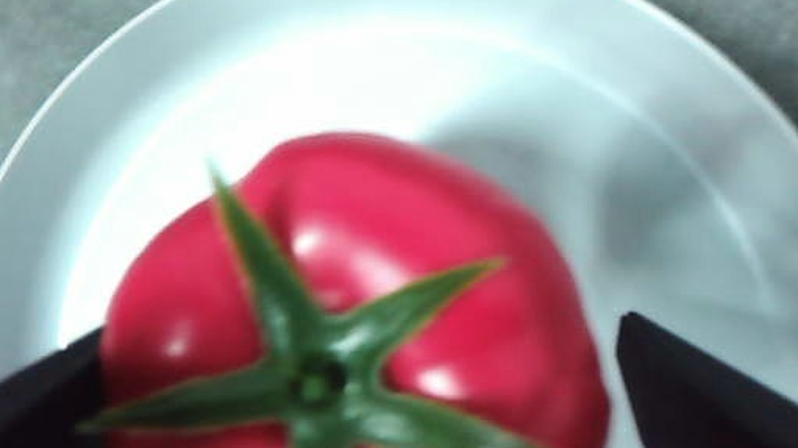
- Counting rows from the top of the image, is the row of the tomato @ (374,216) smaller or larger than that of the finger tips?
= smaller
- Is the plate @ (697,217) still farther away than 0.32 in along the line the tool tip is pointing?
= yes
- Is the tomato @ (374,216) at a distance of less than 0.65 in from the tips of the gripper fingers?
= no
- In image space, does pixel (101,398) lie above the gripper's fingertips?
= no
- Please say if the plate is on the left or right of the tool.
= right
